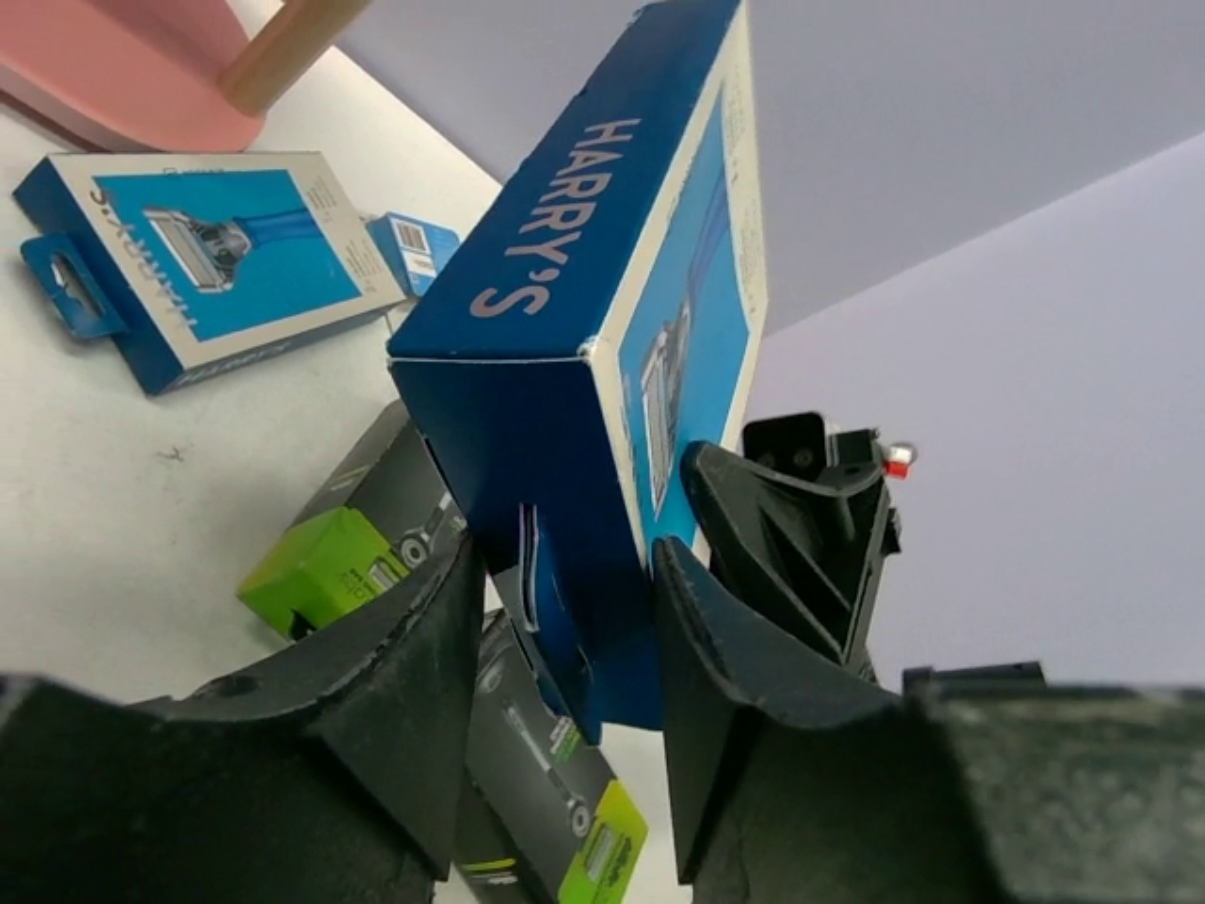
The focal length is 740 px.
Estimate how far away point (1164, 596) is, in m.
0.720
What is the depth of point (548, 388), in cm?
11.0
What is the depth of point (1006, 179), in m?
0.823
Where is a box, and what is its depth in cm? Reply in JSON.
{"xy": [215, 262], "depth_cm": 38.7}
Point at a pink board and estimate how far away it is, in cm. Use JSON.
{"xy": [123, 74], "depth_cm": 38.8}
